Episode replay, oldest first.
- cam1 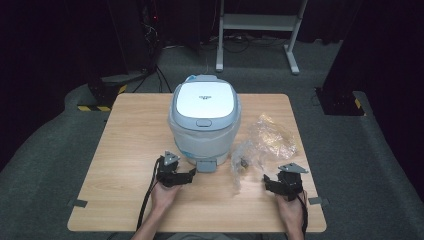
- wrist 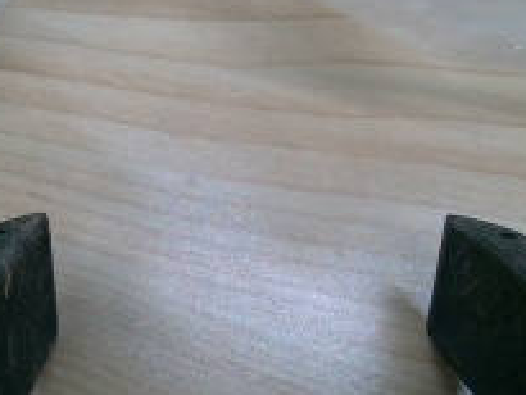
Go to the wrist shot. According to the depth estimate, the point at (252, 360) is 99 millimeters from the camera.
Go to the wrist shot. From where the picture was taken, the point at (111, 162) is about 119 millimeters away.
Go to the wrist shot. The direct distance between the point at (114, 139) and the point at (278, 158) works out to 37 millimeters.
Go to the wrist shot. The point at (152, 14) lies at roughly 145 millimeters from the camera.
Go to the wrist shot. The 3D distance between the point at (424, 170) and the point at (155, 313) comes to 66 millimeters.
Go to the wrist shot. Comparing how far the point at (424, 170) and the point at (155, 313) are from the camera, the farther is the point at (424, 170).
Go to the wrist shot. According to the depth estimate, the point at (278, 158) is 124 millimeters from the camera.
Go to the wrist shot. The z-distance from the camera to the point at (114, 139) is 122 millimeters.
